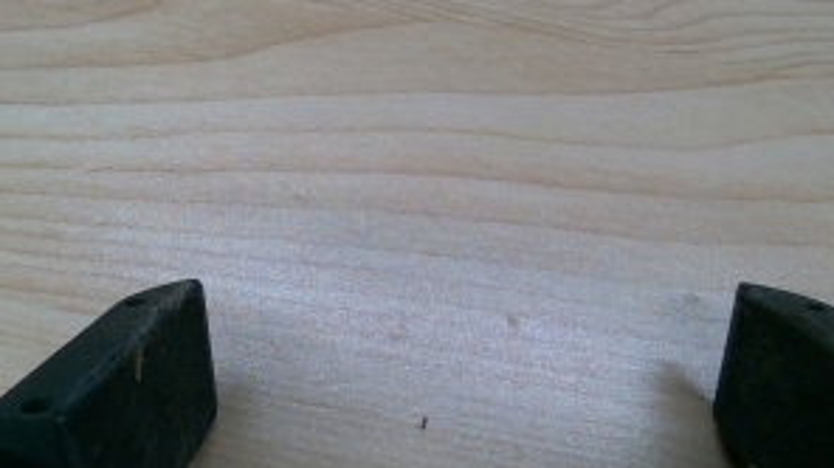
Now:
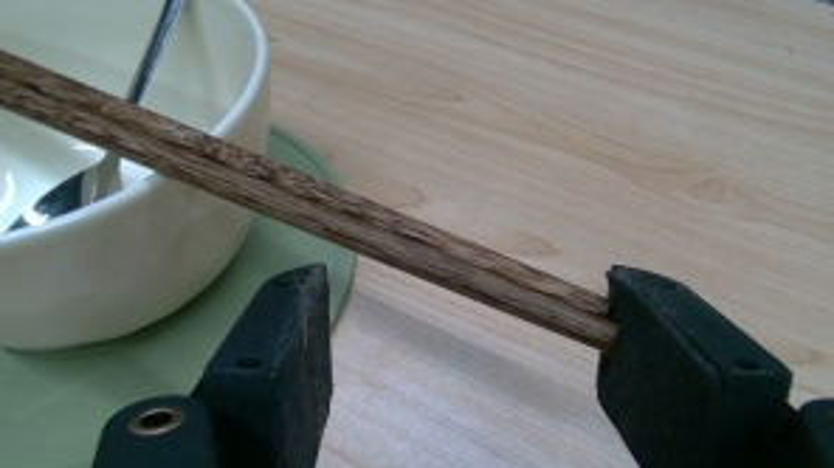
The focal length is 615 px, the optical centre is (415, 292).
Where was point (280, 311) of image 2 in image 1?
on the gripper
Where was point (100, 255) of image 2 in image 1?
out of view
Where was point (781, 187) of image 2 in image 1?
out of view
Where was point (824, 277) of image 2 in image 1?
out of view
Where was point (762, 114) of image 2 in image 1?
out of view
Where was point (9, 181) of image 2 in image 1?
out of view
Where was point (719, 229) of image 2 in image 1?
out of view
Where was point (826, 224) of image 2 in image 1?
out of view
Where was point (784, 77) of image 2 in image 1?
out of view
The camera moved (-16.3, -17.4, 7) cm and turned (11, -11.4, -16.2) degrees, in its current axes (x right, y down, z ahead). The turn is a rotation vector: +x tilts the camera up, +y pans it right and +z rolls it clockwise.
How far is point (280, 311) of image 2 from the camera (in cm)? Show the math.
Match in image 1: it moves with the camera, so can't triangulate
Depth by eye ≈ 8.6 cm
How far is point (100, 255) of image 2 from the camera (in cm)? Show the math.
Match in image 1: out of view, so can't triangulate
Depth by eye ≈ 12.5 cm
